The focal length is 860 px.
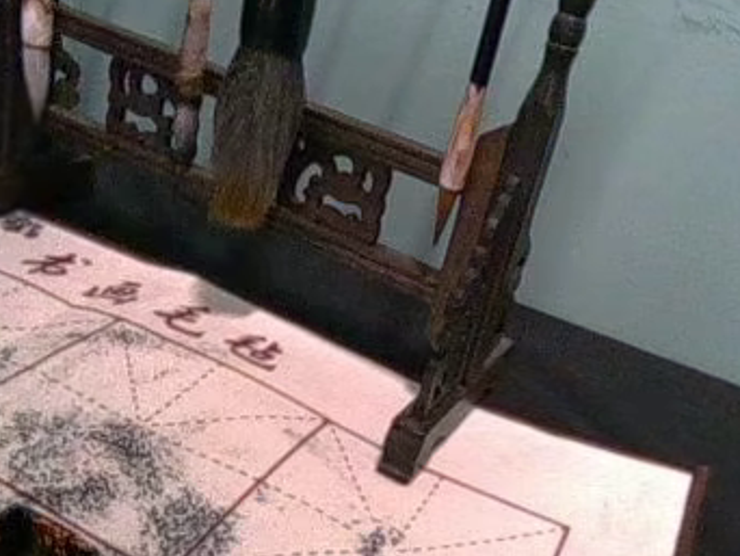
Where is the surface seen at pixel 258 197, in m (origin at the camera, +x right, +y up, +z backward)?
(-0.042, 0.031, -0.340)

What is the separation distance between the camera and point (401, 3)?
1.459 ft

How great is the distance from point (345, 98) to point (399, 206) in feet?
0.214

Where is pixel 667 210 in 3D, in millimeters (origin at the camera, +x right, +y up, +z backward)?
(150, 34, -417)

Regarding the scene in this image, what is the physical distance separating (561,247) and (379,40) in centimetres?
14.5

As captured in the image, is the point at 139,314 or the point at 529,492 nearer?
the point at 529,492

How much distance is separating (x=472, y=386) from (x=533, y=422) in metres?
0.037

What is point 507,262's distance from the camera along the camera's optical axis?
31.0 centimetres

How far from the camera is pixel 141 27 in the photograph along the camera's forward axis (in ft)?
1.688

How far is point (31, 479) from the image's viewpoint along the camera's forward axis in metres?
0.277

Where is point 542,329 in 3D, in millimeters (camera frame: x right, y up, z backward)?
(91, -27, -440)

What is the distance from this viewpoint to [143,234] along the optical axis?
44.6cm

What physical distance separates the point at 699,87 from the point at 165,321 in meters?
0.266

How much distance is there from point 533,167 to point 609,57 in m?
0.142

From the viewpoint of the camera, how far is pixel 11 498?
26.8 cm

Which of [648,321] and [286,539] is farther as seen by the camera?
[648,321]

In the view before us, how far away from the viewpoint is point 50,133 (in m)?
0.411

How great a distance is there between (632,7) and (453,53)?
93 millimetres

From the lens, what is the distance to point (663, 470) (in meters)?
0.335

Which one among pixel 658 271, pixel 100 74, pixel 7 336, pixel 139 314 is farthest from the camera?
pixel 100 74

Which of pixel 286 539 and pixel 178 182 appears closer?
pixel 286 539

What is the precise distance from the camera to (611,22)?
1.320 feet

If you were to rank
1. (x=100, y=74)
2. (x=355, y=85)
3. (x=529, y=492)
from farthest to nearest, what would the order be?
(x=100, y=74)
(x=355, y=85)
(x=529, y=492)
